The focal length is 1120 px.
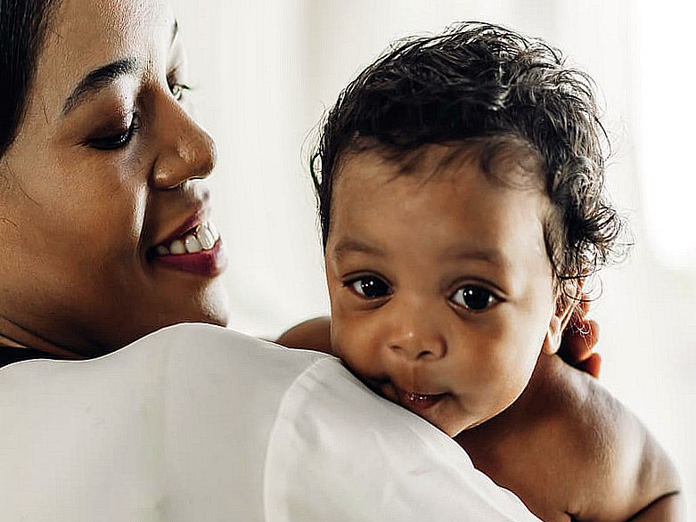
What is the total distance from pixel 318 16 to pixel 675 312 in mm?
586

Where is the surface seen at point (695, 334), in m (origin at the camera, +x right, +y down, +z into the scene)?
(0.45, 0.10, 1.44)

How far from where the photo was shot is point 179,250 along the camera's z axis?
2.52ft

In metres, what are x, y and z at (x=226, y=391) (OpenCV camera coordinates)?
(-0.06, 0.07, 0.57)

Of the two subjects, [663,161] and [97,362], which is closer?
[97,362]

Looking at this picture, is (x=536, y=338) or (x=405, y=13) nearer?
(x=536, y=338)

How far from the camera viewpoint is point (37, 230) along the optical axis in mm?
708

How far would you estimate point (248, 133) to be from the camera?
1.25 metres

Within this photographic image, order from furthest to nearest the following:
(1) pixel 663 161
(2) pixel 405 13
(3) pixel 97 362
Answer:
(1) pixel 663 161
(2) pixel 405 13
(3) pixel 97 362

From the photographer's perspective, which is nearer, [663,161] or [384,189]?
[384,189]

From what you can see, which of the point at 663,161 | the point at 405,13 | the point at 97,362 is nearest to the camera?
the point at 97,362

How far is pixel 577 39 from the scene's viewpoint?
1.28 metres

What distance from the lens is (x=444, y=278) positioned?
651 mm

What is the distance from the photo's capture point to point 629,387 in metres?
1.43

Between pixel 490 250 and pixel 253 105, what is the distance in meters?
0.64

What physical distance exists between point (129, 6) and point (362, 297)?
0.76ft

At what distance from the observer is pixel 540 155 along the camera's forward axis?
0.66 m

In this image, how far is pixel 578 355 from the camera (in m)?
0.84

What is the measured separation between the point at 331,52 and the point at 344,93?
466 mm

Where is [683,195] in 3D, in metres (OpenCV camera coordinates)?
(0.41, -0.08, 1.37)

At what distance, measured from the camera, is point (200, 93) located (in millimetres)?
1282

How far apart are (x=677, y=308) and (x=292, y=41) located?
23.4 inches

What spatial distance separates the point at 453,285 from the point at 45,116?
27 cm
